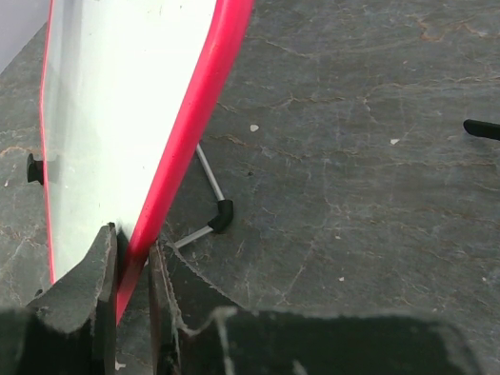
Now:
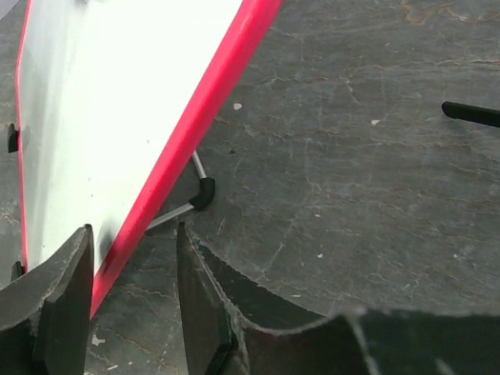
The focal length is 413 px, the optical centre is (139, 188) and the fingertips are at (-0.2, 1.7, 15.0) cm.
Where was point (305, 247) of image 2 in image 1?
[326, 270]
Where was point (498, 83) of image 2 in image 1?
out of view
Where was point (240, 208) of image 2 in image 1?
[259, 231]
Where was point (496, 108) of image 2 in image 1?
out of view
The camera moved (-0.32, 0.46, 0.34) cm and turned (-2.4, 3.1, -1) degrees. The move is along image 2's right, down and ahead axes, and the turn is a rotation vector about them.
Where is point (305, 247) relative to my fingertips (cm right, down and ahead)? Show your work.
In image 1: (326, 270)
Lens distortion: small
With the camera's turn undone = (326, 270) rotated by (2.4, -3.1, 1) degrees = (297, 253)
Shift in x = 297 - 305 = -8 px, too small to triangulate
Depth ≈ 24.5 cm
Right of the camera = (x - centre x) × depth / focal length = (305 - 139) × 24.5 / 413 = 9.8 cm
Down from the camera = (y - centre y) × depth / focal length = (247 - 188) × 24.5 / 413 = 3.5 cm
Offset = (right, down, depth) - fingertips = (9.8, 3.5, 24.5) - (-0.2, 1.7, 15.0) = (10.0, 1.8, 9.5) cm
Between the fingers? no
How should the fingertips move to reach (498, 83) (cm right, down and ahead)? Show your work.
In image 1: out of view, so can't triangulate
Depth ≈ 23.8 cm
Right of the camera ≈ 20.9 cm
Down from the camera ≈ -6.2 cm
Offset = (right, down, depth) - fingertips = (20.9, -6.2, 23.8) - (-0.2, 1.7, 15.0) = (21.1, -7.9, 8.8) cm
Between the fingers? no
